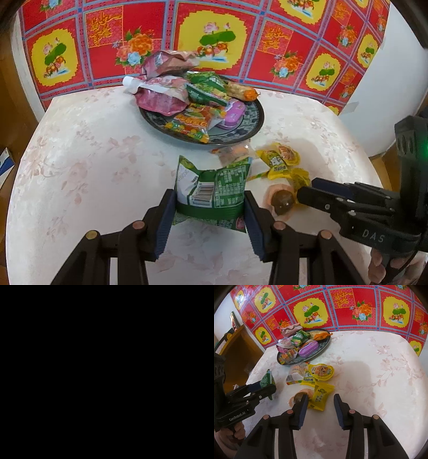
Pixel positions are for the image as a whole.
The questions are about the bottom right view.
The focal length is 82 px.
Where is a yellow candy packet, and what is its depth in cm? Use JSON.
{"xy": [309, 380], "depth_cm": 14.5}
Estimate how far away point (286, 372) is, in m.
0.199
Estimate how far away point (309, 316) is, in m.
0.222
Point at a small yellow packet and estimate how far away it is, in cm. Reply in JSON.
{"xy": [321, 394], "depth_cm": 12.0}
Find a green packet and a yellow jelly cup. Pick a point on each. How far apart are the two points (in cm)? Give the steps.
Green packet: pixel (267, 379), depth ≈ 13.2 cm
Yellow jelly cup: pixel (321, 372), depth ≈ 14.2 cm
Gap in the image plane ≈ 10.2 cm
Depth gap = 14.2 - 13.2 = 1.0 cm
Distance = √(gap in the image plane² + depth gap²) = √(10.2² + 1.0²) = 10.2 cm
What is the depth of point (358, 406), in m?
0.107
